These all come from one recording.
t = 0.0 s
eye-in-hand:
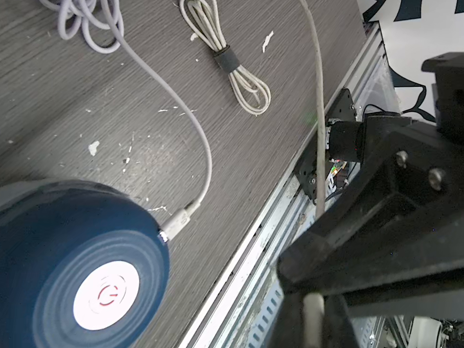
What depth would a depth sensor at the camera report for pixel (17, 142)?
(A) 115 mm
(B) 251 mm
(B)

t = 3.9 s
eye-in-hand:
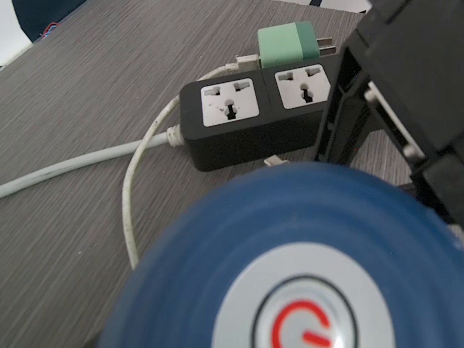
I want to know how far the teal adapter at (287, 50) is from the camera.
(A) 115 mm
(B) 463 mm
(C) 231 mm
(C)

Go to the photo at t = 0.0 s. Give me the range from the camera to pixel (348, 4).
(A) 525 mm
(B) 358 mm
(A)

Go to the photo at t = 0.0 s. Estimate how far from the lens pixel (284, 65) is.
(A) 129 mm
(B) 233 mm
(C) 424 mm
(C)

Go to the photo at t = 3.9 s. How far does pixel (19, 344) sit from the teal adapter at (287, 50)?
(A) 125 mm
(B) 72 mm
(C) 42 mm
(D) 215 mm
(D)

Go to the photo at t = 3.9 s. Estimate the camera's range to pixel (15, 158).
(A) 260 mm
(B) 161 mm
(A)

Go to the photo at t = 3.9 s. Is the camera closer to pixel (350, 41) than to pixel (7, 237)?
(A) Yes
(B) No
(A)

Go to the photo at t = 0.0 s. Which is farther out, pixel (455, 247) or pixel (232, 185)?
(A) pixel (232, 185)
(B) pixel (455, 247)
(A)

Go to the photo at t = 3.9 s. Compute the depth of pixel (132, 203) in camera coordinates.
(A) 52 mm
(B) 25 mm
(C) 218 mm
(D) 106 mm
(C)

